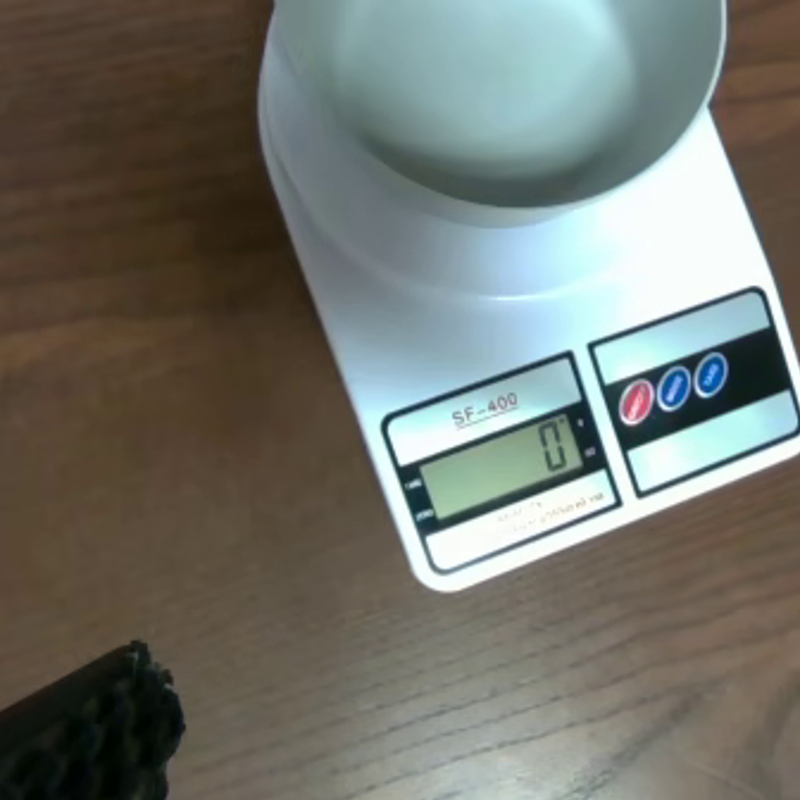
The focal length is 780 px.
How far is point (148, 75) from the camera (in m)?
0.27
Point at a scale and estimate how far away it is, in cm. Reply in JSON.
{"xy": [522, 310], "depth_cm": 25.5}
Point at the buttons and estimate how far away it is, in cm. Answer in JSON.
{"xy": [672, 389], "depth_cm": 26.6}
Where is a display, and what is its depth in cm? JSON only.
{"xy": [503, 458], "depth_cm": 25.5}
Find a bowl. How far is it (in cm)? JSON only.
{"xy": [496, 96], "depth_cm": 24.4}
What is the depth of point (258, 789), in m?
0.25
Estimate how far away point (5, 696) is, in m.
0.24
